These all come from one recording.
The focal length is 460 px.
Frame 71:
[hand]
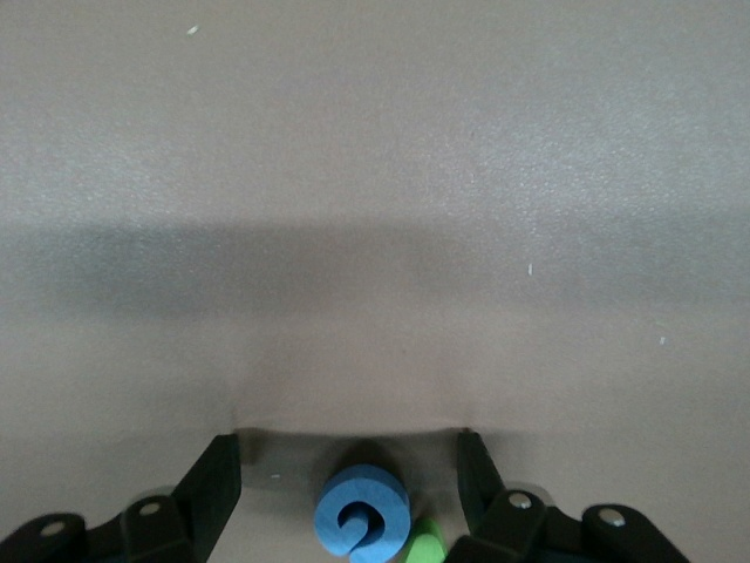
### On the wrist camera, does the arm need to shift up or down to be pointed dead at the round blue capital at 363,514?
The answer is down.

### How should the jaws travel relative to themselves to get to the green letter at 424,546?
26 millimeters right, 25 millimeters down and 18 millimeters back, relative to the hand.

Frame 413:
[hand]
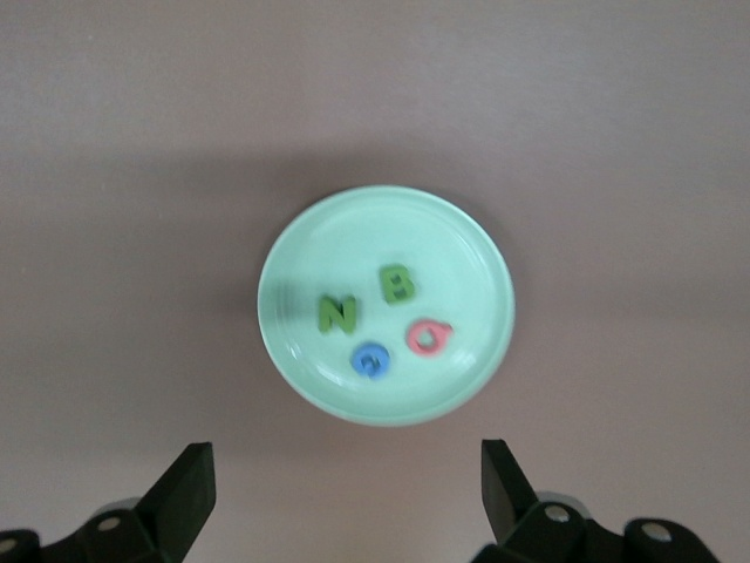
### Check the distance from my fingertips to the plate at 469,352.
231 millimeters from the fingertips.

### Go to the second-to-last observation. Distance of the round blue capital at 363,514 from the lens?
That's 150 millimeters.

